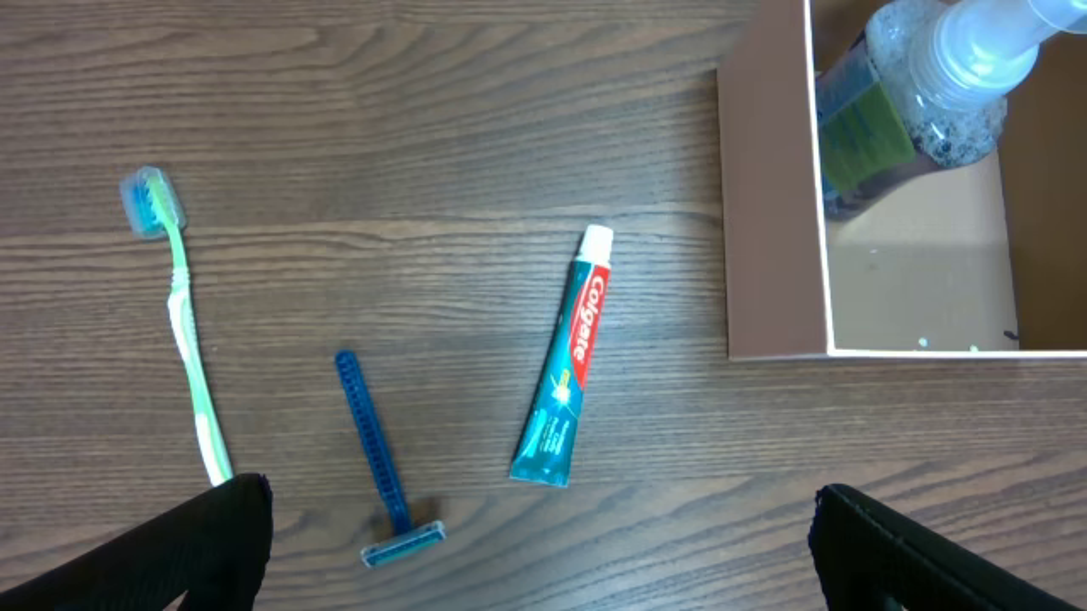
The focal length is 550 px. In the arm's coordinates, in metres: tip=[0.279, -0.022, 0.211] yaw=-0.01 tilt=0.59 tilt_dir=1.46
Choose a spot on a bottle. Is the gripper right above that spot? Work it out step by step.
Bottle: at (911, 104)
Going straight down, the gripper lands at: (515, 418)
Error right in the image ≈ 0.170 m
Error up in the image ≈ 0.142 m
Image right, in the arm's axes = (cos(yaw), sin(yaw)) = (cos(-0.01), sin(-0.01)) = (1.000, -0.010)
Image up, in the arm's axes = (-sin(yaw), cos(yaw)) = (0.010, 1.000)
Move = error right × image right + error up × image up = 0.170 × (1.000, -0.010) + 0.142 × (0.010, 1.000) = (0.171, 0.140) m
Target = tip + move = (0.279, -0.022) + (0.171, 0.140) = (0.450, 0.118) m
Length of the move = √(0.171² + 0.140²) = 0.221 m
Lined up (within 0.02 m)? 0.221 ≥ 0.02, so no
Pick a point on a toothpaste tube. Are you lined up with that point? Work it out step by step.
Toothpaste tube: at (546, 452)
Going straight down, the gripper lands at: (515, 418)
Error right in the image ≈ 0.016 m
Error up in the image ≈ -0.018 m
Image right, in the arm's axes = (cos(yaw), sin(yaw)) = (cos(-0.01), sin(-0.01)) = (1.000, -0.010)
Image up, in the arm's axes = (-sin(yaw), cos(yaw)) = (0.010, 1.000)
Move = error right × image right + error up × image up = 0.016 × (1.000, -0.010) + (-0.018) × (0.010, 1.000) = (0.016, -0.018) m
Target = tip + move = (0.279, -0.022) + (0.016, -0.018) = (0.295, -0.040) m
Length of the move = √(0.016² + (-0.018)²) = 0.024 m
Lined up (within 0.02 m)? 0.024 ≥ 0.02, so no
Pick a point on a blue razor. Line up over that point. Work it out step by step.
Blue razor: at (413, 540)
Going straight down, the gripper lands at: (515, 418)
Error right in the image ≈ -0.053 m
Error up in the image ≈ -0.063 m
Image right, in the arm's axes = (cos(yaw), sin(yaw)) = (cos(-0.01), sin(-0.01)) = (1.000, -0.010)
Image up, in the arm's axes = (-sin(yaw), cos(yaw)) = (0.010, 1.000)
Move = error right × image right + error up × image up = -0.053 × (1.000, -0.010) + (-0.063) × (0.010, 1.000) = (-0.054, -0.062) m
Target = tip + move = (0.279, -0.022) + (-0.054, -0.062) = (0.225, -0.084) m
Length of the move = √((-0.054)² + (-0.062)²) = 0.082 m
Lined up before the move (within 0.02 m)? 0.082 ≥ 0.02, so no
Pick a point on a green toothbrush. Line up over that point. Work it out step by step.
Green toothbrush: at (153, 206)
Going straight down, the gripper lands at: (515, 418)
Error right in the image ≈ -0.201 m
Error up in the image ≈ 0.114 m
Image right, in the arm's axes = (cos(yaw), sin(yaw)) = (cos(-0.01), sin(-0.01)) = (1.000, -0.010)
Image up, in the arm's axes = (-sin(yaw), cos(yaw)) = (0.010, 1.000)
Move = error right × image right + error up × image up = -0.201 × (1.000, -0.010) + 0.114 × (0.010, 1.000) = (-0.200, 0.116) m
Target = tip + move = (0.279, -0.022) + (-0.200, 0.116) = (0.079, 0.094) m
Length of the move = √((-0.200)² + 0.116²) = 0.231 m
Lined up before the move (within 0.02 m)? 0.231 ≥ 0.02, so no
